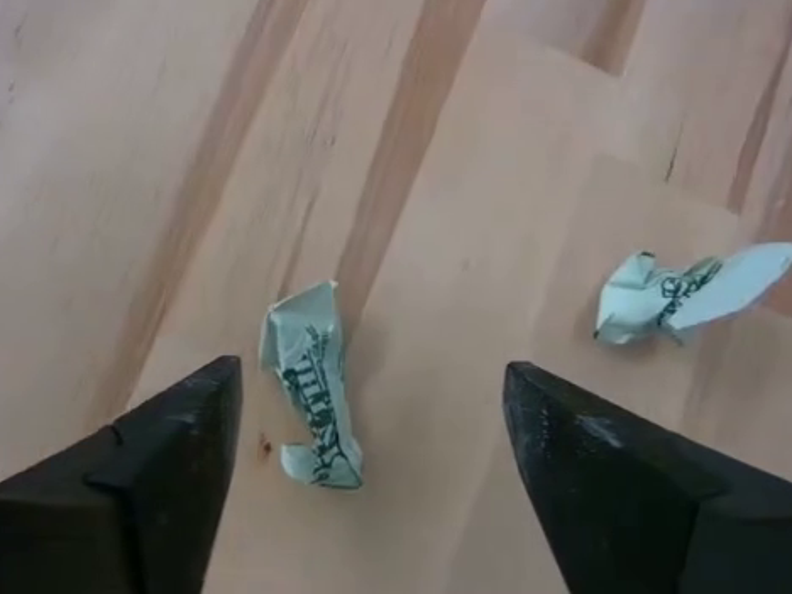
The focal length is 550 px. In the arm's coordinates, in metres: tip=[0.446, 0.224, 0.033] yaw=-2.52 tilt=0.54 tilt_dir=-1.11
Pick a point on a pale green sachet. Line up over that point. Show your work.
Pale green sachet: at (303, 329)
Going straight down, the gripper lands at: (362, 391)
Gap right in the image: about -0.015 m
Gap up in the image: about 0.014 m
Image right, in the arm's axes = (cos(yaw), sin(yaw)) = (cos(-2.52), sin(-2.52)) = (-0.813, -0.582)
Image up, in the arm's axes = (-sin(yaw), cos(yaw)) = (0.582, -0.813)
Move = gap right * image right + gap up * image up = -0.015 * (-0.813, -0.582) + 0.014 * (0.582, -0.813) = (0.020, -0.003) m
New position = tip + move = (0.446, 0.224) + (0.020, -0.003) = (0.466, 0.221) m
Distance to move = sqrt(0.020^2 + (-0.003)^2) = 0.02022 m
Lined up before moving (within 0.02 m)? 0.02022 >= 0.02, so no
